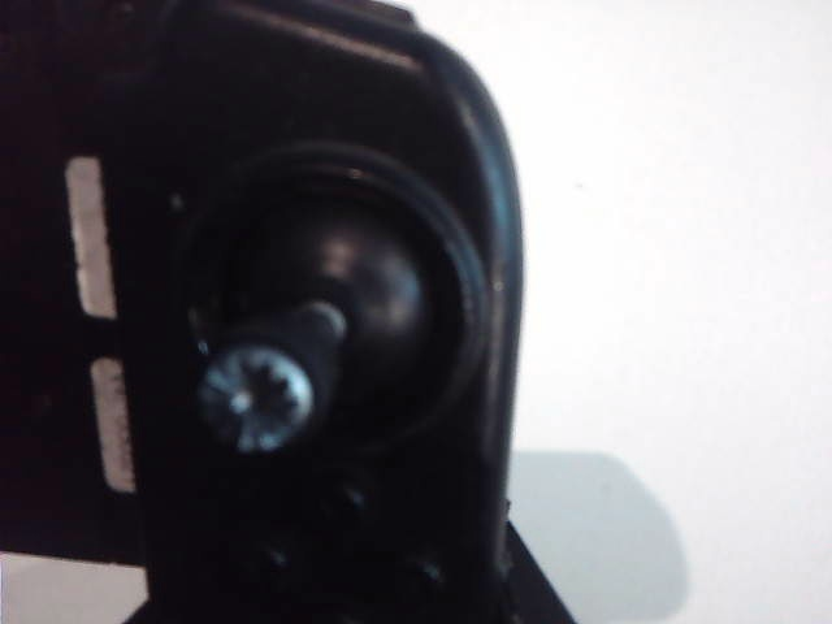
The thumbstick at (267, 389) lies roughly 2.1 inches from the fingertips.
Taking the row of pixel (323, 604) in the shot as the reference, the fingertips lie above it.
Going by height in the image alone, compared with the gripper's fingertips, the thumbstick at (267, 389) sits higher.
